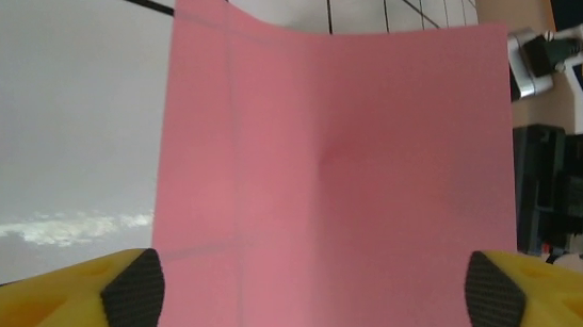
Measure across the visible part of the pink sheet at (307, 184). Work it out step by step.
Actual span ≈ 15.6 cm
Edge pixels: (159, 171), (513, 202)
Apparent span = √((513 − 159)² + (202 − 171)²) = 355 px
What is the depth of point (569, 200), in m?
0.201
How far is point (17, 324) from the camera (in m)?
0.071
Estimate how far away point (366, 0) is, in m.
0.347
